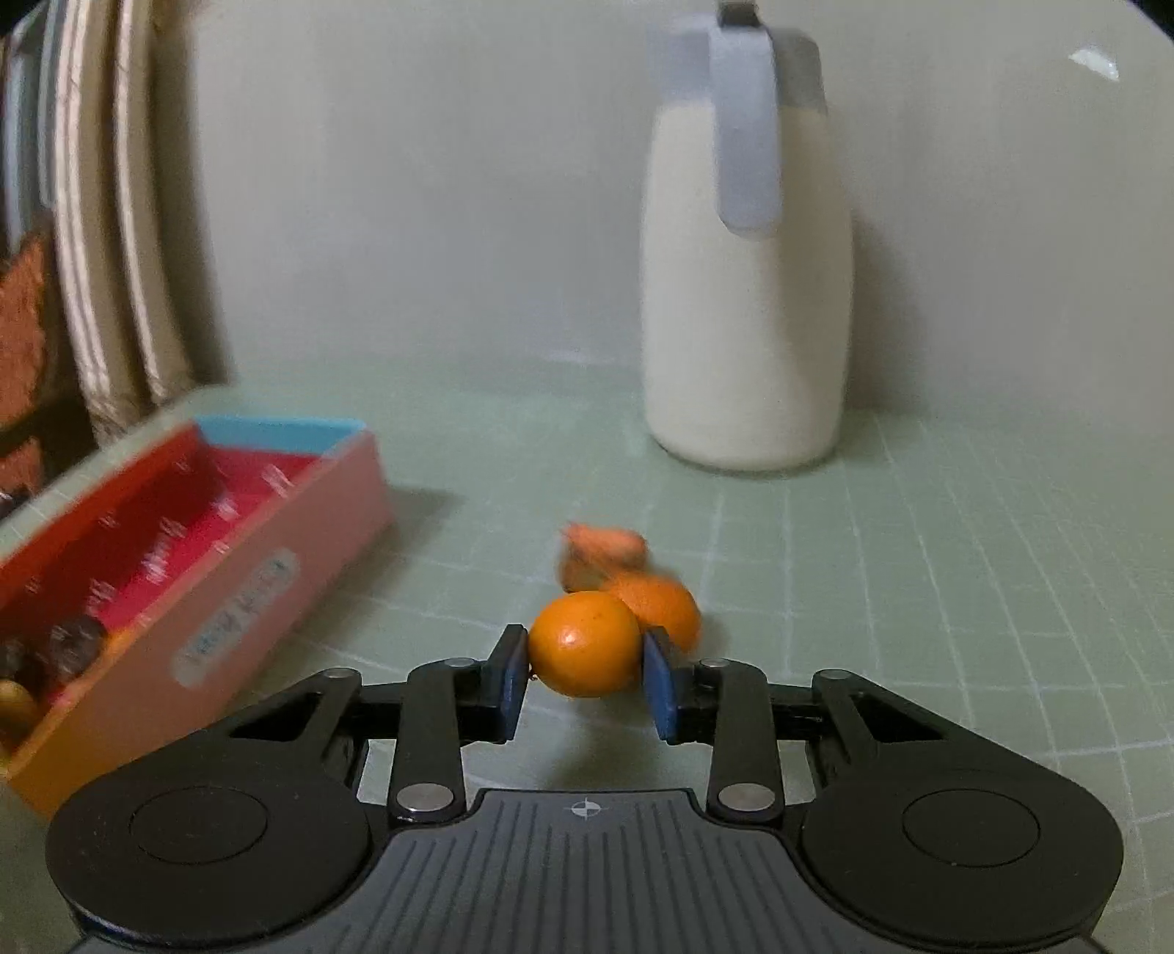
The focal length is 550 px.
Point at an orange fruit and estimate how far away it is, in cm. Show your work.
Location: (585, 641)
Edge pixels: (585, 591), (585, 696)
Size in pixels = 696 - 591 = 105 px
Real size ≈ 2.6 cm
Distance from the camera = focal length · real size / size in pixels = 550 · 2.6 / 105 = 13.6 cm
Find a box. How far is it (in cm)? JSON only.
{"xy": [165, 561], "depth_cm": 25.9}
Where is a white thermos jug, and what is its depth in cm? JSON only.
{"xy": [748, 223], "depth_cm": 19.5}
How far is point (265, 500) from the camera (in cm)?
31.1
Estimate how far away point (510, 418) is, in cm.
40.7
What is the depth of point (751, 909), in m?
0.04
